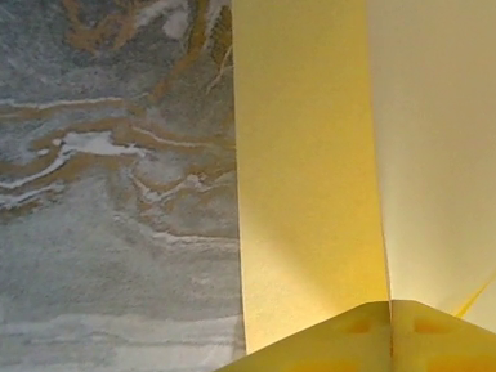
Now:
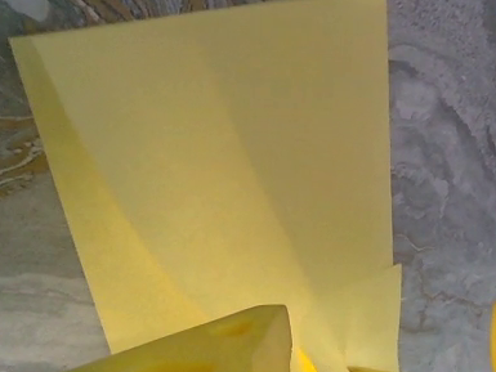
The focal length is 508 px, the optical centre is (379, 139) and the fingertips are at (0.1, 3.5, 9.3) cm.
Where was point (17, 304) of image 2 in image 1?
[52, 355]
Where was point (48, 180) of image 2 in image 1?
[86, 190]
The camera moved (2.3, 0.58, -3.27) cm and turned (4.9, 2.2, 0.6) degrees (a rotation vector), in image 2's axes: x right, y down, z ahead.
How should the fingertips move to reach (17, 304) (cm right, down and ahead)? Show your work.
Match in image 1: (52, 355)
Lens distortion: small
Without the rotation = (52, 355) rotated by (-4.9, -2.2, -0.6) degrees = (12, 419)
Shift in y = 419 − 304 = 115 px
Pixels from centre = 419 − 139 = 280 px
Depth = (focal length × move down − pixels from centre × move ahead) ÷ shift = (508 × 0.58 − 280 × (-3.27)) ÷ 115 = (294.64 − (-915.6)) ÷ 115 = 1210.24 ÷ 115 = 10.5 cm
Right of the camera = (x − centre x) × depth ÷ focal length = (17 − 379) × 10.5 ÷ 508 = -7.5 cm
Down from the camera = (y − centre y) × depth ÷ focal length = (304 − 139) × 10.5 ÷ 508 = 3.4 cm
From the fingertips = (right, down, depth) − fingertips = (-7.5, 3.4, 10.5) − (0.1, 3.5, 9.3) = (-7.6, -0.1, 1.2) cm
Would the fingertips close on that exact spot? no
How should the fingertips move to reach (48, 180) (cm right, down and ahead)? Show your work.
Match in image 1: (86, 190)
Lens distortion: small
Without the rotation = (86, 190) rotated by (-4.9, -2.2, -0.6) degrees = (56, 239)
Shift in y = 239 − 180 = 59 px
Pixels from centre = 239 − 139 = 100 px
Depth = (focal length × move down − pixels from centre × move ahead) ÷ shift = (508 × 0.58 − 100 × (-3.27)) ÷ 59 = (294.64 − (-327)) ÷ 59 = 621.64 ÷ 59 = 10.5 cm
Right of the camera ≈ -7.0 cm
Down from the camera ≈ 0.9 cm
From the fingertips = (right, down, depth) − fingertips = (-7.0, 0.9, 10.5) − (0.1, 3.5, 9.3) = (-7.1, -2.6, 1.2) cm
Would the fingertips close on that exact spot? no
